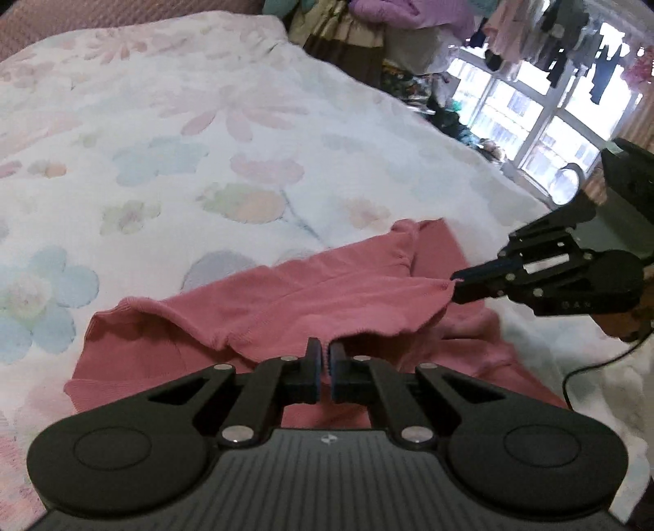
- Nearer to camera: the floral bedspread near [171, 155], or the spot at [318, 45]?
- the floral bedspread near [171, 155]
- What is the depth value of the spot at [236, 288], in mm? No need to be exact.
- about 237 mm
- Estimate the distance from the camera to the spot at [461, 224]. (in mm) No need to be exact.
- about 448 mm
